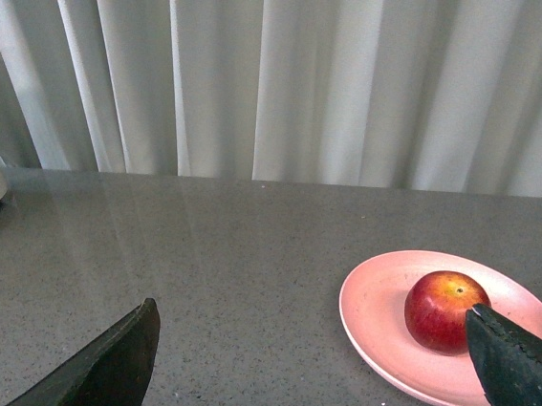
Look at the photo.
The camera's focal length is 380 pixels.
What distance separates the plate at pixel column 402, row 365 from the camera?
I'd say 37.1 cm.
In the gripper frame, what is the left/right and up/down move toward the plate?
11.8 cm right and 22.7 cm down in the end effector's frame.
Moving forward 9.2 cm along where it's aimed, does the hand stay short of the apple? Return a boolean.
True
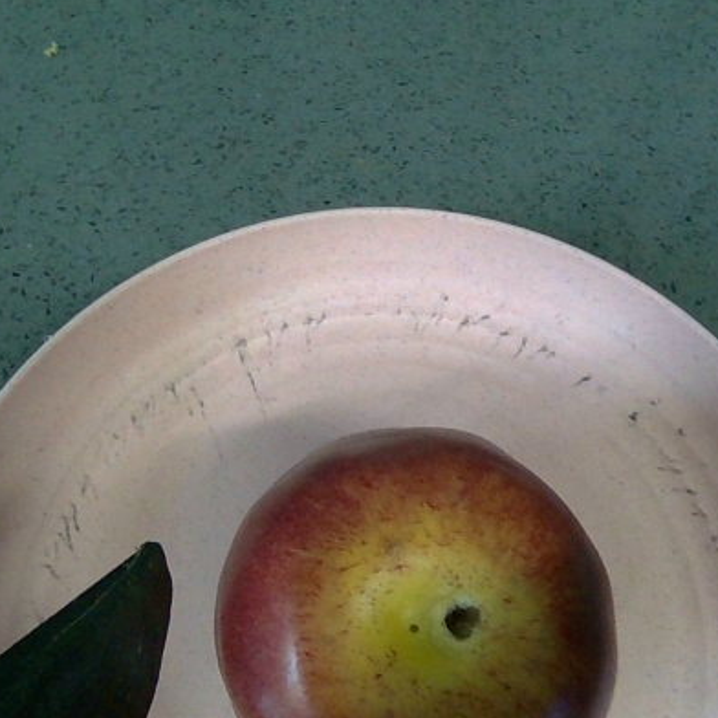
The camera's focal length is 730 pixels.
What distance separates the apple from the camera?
I'd say 11.4 cm.
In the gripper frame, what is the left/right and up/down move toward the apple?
0.5 cm left and 1.7 cm down in the end effector's frame.
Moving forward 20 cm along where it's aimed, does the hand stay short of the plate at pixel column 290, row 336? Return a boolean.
False
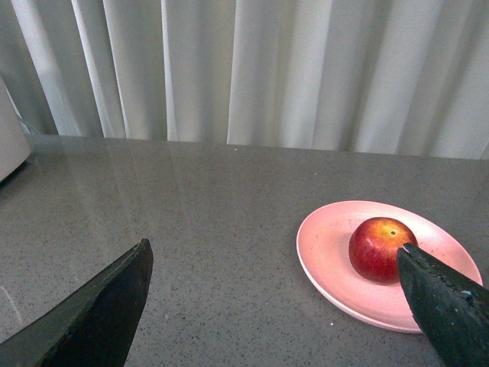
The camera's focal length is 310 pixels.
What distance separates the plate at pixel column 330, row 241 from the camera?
I'd say 44.9 cm.
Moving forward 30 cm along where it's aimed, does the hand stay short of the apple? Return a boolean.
False
